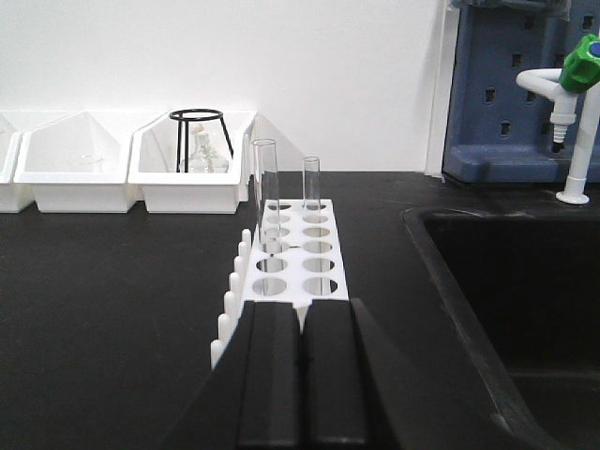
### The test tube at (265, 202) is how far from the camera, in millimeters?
approximately 349 millimeters

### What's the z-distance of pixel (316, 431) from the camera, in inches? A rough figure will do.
approximately 3 inches

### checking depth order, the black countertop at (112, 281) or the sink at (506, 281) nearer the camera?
the black countertop

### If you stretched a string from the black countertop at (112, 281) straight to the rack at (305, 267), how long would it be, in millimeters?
approximately 260 millimeters

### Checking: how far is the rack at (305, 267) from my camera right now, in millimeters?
approximately 340 millimeters

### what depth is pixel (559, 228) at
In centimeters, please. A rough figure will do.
approximately 66 centimeters

